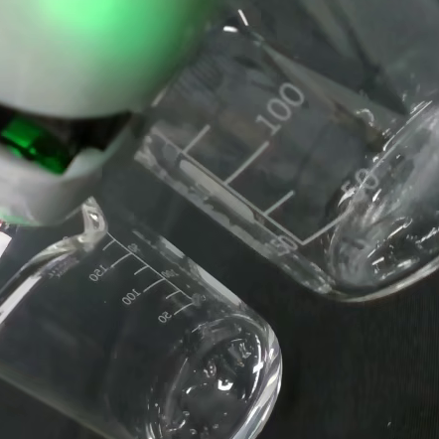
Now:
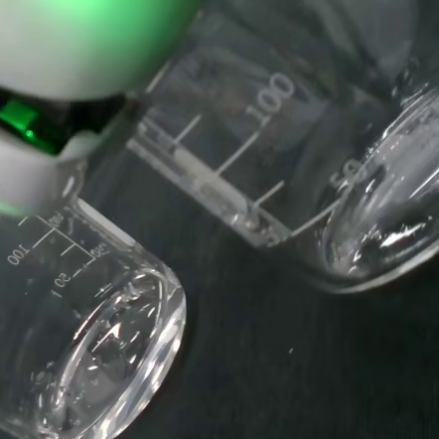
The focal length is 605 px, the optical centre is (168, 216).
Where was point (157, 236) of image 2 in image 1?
[241, 278]
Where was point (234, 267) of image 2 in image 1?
[327, 329]
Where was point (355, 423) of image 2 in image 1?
out of view
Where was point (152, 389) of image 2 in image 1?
[259, 430]
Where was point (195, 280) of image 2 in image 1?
[288, 332]
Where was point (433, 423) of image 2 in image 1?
out of view
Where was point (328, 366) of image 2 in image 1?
out of view
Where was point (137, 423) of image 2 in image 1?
out of view
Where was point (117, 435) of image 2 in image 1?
out of view
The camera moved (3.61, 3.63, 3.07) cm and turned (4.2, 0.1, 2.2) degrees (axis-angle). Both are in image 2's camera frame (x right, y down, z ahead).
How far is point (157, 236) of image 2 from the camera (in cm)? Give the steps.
Match in image 1: (241, 278)
Lens distortion: small
Without the rotation = (241, 278) rotated by (-4.2, -0.1, -2.2) degrees = (244, 320)
Disparity in x = 244 − 157 = 87 px
Pixels from centre = 244 − 168 = 76 px
Depth = (focal length × move right − pixels from centre × move ahead) / disparity = (605 × 3.61 − 76 × 3.07) / 87 = (2184.05 − 233.32) / 87 = 1950.73 / 87 = 22.4 cm
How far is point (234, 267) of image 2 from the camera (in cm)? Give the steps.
Match in image 1: (327, 329)
Lens distortion: small
Without the rotation = (327, 329) rotated by (-4.2, -0.1, -2.2) degrees = (334, 369)
Disparity in y = 369 − 267 = 102 px
Pixels from centre = 369 − 216 = 153 px
Depth = (focal length × move down − pixels from centre × move ahead) / disparity = (605 × 3.63 − 153 × 3.07) / 102 = (2196.15 − 469.71) / 102 = 1726.44 / 102 = 16.9 cm
